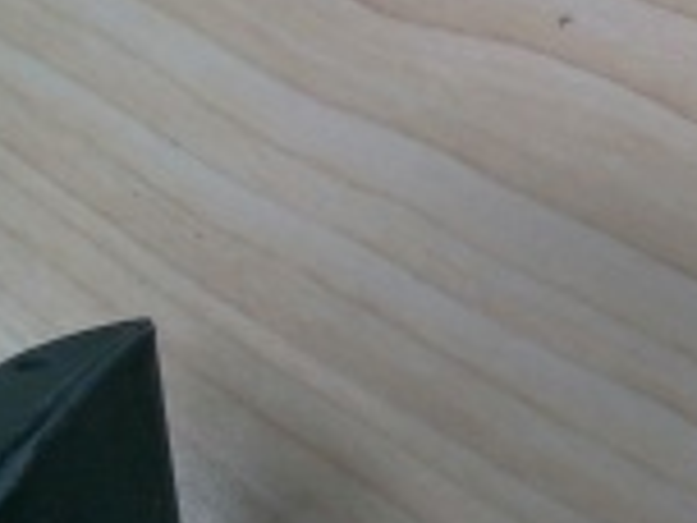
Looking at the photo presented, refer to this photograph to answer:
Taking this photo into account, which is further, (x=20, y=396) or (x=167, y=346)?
(x=167, y=346)

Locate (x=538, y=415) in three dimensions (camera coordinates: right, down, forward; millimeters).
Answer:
(26, 21, 133)

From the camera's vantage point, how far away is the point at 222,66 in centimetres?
17.5

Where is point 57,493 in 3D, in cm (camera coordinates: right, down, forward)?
(-2.0, 1.7, 7.7)

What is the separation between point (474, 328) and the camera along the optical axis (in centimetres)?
14.1

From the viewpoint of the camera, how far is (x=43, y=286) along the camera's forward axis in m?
0.160

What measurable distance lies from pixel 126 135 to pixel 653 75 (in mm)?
86

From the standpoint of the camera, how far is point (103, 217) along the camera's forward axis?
0.164 metres

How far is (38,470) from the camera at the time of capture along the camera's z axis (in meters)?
0.075

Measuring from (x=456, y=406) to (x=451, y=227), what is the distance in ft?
0.094

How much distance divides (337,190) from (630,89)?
0.049m

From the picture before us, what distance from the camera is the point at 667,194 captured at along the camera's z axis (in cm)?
14.5

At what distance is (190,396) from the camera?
5.74 inches

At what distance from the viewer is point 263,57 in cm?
17.4

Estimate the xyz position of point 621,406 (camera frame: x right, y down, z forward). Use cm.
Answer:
(3.7, 2.0, 13.1)

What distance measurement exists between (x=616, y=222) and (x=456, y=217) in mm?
24

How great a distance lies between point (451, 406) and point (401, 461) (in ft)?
0.033

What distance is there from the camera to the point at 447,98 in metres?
0.162
